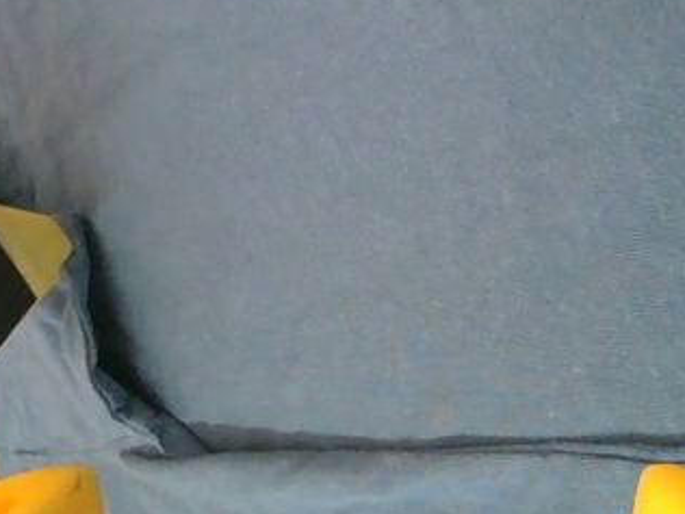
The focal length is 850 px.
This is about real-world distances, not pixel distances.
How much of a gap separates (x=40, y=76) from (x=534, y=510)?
23.2 cm

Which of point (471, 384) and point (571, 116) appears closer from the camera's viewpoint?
point (571, 116)

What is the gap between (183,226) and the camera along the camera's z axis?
10.90 inches

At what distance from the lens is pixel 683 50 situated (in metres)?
0.14

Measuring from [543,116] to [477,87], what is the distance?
16 mm

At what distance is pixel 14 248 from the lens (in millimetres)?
278

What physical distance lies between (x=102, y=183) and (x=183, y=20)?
9.1cm

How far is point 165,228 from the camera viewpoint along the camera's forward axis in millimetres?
285

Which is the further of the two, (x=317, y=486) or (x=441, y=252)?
(x=317, y=486)

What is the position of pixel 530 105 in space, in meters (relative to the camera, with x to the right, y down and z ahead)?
(0.037, -0.030, 0.164)

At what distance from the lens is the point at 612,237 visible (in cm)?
16.1

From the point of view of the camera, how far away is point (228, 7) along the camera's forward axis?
0.22 m

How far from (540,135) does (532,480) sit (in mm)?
84

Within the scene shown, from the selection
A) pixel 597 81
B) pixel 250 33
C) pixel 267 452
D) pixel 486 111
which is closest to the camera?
pixel 597 81

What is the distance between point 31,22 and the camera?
30.7 centimetres

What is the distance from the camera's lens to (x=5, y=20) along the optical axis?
0.32 m

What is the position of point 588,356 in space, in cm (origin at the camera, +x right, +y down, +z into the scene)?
(5.1, 2.0, 17.6)

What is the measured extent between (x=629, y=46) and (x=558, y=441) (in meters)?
0.09

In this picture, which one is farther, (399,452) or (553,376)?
(399,452)

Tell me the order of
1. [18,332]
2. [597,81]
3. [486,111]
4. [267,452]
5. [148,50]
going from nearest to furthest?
[597,81], [486,111], [148,50], [267,452], [18,332]

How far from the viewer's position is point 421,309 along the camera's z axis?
20.8cm

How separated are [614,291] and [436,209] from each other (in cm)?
4.5

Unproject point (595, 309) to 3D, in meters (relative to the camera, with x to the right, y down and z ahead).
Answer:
(0.051, 0.010, 0.170)
